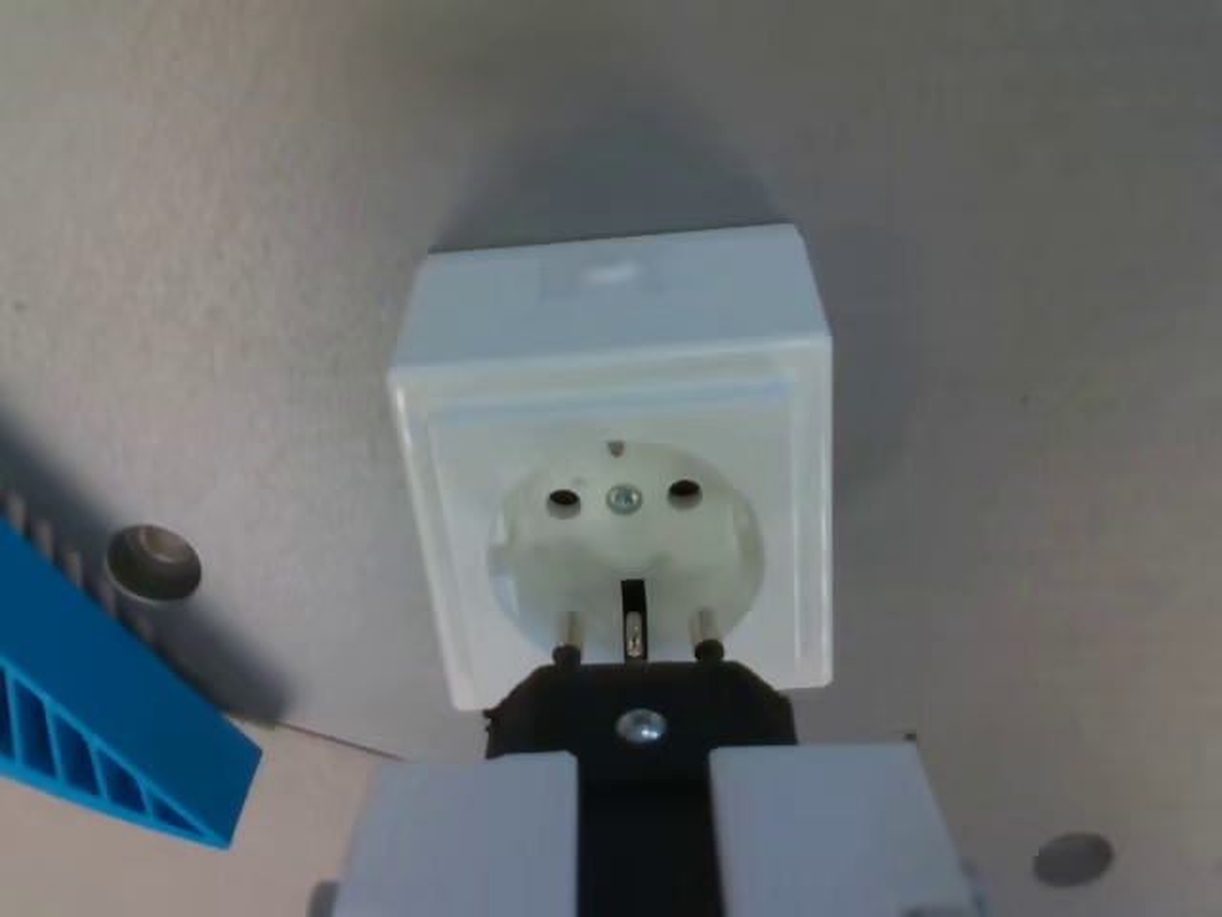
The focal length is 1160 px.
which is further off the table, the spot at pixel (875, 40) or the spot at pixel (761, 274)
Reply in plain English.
The spot at pixel (761, 274) is higher.

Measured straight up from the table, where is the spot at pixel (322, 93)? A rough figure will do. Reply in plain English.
Its height is 0 mm.

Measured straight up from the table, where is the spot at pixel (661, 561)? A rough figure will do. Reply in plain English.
Its height is 34 mm.

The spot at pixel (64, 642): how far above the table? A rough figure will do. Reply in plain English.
It's 22 mm up.

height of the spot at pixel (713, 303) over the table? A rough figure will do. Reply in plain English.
Its height is 30 mm.

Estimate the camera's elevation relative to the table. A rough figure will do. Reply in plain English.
The camera is at 186 mm.

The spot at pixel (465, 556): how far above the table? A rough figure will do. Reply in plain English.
Its height is 48 mm.

